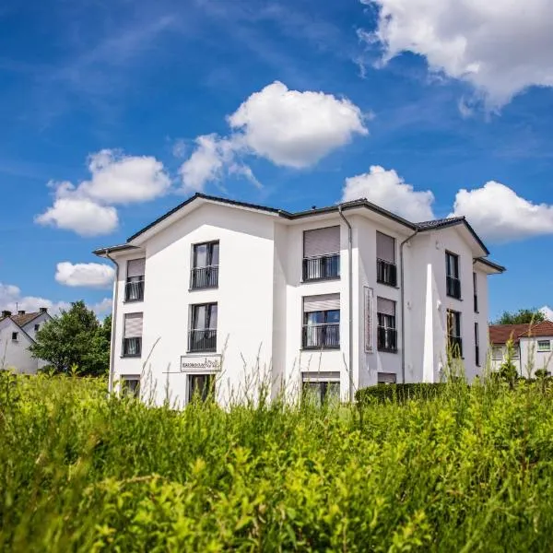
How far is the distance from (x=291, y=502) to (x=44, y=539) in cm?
133

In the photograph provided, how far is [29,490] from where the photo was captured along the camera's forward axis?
3.33m

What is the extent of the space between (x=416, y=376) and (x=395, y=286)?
3.80m

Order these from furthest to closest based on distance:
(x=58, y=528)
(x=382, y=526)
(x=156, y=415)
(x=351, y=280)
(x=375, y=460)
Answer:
(x=351, y=280) > (x=156, y=415) > (x=375, y=460) > (x=382, y=526) > (x=58, y=528)

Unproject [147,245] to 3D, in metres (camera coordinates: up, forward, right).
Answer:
(1.51, 31.42, -6.27)

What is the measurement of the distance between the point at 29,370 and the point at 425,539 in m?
60.3

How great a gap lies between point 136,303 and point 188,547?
31097 mm

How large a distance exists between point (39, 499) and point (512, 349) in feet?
16.9

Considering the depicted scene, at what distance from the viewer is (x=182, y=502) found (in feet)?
10.5

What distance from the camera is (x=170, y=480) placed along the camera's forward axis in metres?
3.86

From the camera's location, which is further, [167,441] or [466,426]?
[466,426]

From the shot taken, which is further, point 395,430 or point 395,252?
point 395,252

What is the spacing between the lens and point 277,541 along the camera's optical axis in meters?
3.05

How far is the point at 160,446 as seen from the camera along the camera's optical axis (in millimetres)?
4305

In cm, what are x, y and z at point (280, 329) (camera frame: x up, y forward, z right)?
(-209, 2545, 16)

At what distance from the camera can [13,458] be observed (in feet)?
12.1

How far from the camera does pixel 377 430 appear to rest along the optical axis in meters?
5.62

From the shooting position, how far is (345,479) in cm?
346

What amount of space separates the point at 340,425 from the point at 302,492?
2353 millimetres

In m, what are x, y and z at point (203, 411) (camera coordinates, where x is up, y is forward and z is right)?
(-1.20, 5.74, -0.65)

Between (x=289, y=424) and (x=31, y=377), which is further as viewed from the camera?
(x=31, y=377)

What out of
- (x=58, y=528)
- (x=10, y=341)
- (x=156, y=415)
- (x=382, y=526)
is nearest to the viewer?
(x=58, y=528)

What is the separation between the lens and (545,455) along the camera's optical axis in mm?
5164
